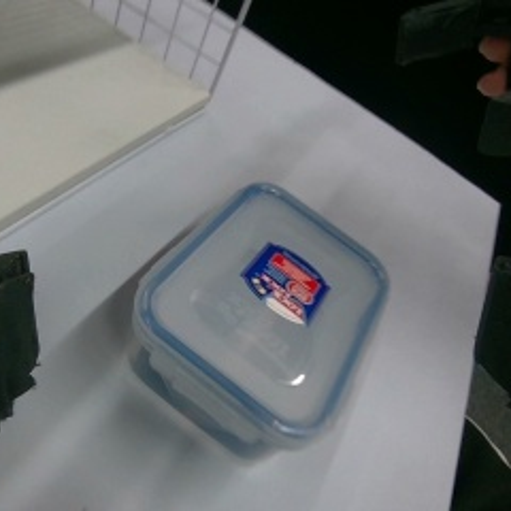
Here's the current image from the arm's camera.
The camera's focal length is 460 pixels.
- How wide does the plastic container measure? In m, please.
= 0.09
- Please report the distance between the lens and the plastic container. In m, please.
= 0.20
